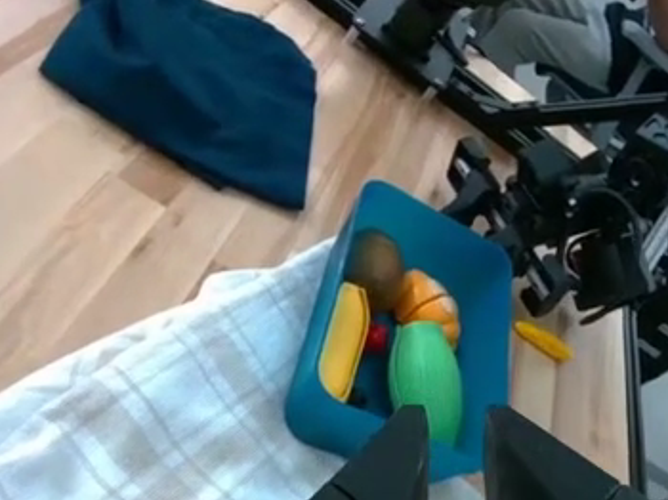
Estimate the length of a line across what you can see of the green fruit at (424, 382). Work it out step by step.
Real size: about 4.6 cm
Opposite edges: (390, 382), (460, 382)
Size in pixels = 460 - 390 = 70 px
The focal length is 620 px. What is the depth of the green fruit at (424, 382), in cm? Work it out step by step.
Distance = focal length * real size / size in pixels = 620 * 4.6 / 70 = 40.7 cm
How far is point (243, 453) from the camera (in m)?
0.341
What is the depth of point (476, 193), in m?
0.568
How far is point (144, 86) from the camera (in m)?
0.437
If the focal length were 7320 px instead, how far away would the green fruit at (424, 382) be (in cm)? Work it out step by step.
Distance = focal length * real size / size in pixels = 7320 * 4.6 / 70 = 481.0 cm
